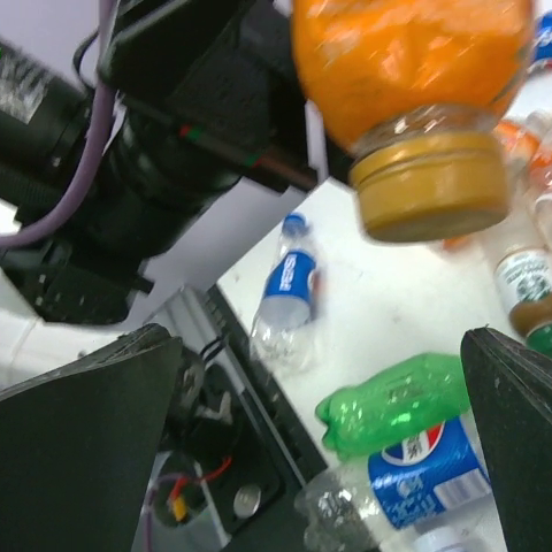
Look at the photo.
Q: Order the blue Pepsi label near (428, 477) and the orange plastic bottle near (412, 66) by distance to the camera: which is closest?
A: The orange plastic bottle
Q: How about the blue Pepsi label near (428, 477), does it exceed 10 centimeters across? Answer yes or no.
A: No
Q: How far into the scene is the yellow cap near (428, 183), counting from the camera in cm?
A: 11.8 centimeters
